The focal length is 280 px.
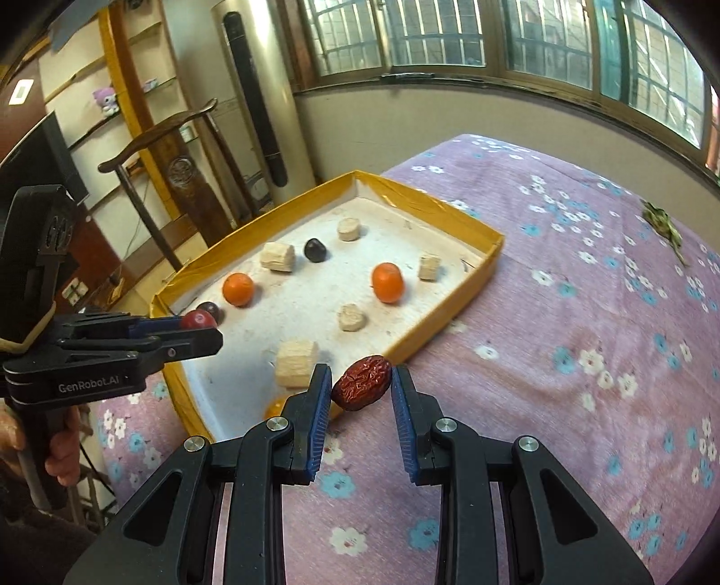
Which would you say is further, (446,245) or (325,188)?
(325,188)

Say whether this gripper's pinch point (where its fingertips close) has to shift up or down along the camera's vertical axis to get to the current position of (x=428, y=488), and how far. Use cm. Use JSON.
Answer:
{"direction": "down", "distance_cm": 8.7}

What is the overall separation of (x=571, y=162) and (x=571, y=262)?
1.001m

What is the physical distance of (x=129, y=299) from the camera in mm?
1188

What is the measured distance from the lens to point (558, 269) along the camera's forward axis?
0.246m

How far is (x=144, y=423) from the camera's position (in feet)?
0.645

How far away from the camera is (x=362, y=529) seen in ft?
0.438

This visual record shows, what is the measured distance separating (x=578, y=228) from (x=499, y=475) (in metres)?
0.379

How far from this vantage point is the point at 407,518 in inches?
5.30

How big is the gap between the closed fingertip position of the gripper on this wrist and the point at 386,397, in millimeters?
79

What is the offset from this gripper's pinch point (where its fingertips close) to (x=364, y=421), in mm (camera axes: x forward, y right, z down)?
(58, 4, 51)

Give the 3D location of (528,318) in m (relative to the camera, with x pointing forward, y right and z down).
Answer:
(0.216, 0.154, 0.017)

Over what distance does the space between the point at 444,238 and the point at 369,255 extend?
0.088 m

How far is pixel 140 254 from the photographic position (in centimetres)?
142.1

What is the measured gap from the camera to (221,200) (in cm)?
172.3

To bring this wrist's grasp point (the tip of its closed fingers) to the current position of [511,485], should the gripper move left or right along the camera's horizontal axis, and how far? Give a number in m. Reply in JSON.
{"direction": "right", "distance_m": 0.044}

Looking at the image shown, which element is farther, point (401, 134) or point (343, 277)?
point (401, 134)

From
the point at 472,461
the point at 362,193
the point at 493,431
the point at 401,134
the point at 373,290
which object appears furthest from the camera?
the point at 401,134

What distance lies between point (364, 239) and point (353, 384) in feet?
0.749

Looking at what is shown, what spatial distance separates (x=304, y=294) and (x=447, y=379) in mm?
157

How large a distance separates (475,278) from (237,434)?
0.233 metres

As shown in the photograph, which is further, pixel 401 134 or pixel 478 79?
pixel 401 134

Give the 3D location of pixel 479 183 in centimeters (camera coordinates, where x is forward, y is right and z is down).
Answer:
(38.2, 19.4, -18.6)

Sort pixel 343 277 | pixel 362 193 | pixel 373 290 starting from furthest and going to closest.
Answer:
1. pixel 362 193
2. pixel 343 277
3. pixel 373 290

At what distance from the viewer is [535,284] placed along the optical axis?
0.240 meters

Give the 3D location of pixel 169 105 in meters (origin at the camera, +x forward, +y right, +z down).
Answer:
(1.122, -1.208, -1.253)

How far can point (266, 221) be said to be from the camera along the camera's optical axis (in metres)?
0.315
